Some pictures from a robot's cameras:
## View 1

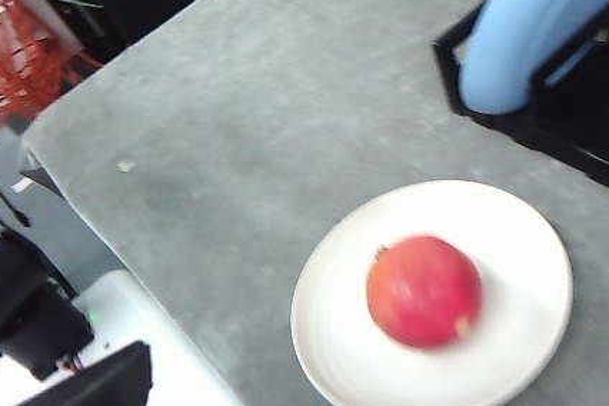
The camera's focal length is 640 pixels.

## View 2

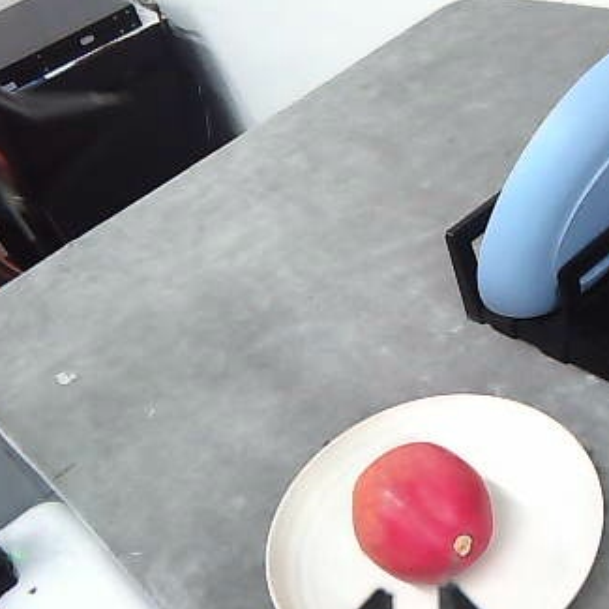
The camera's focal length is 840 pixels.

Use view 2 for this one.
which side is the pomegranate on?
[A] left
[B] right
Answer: B
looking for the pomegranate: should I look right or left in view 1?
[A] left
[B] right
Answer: B
